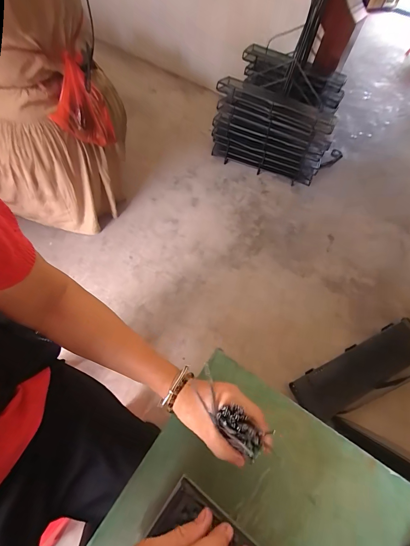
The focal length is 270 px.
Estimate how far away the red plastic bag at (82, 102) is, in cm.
91.4
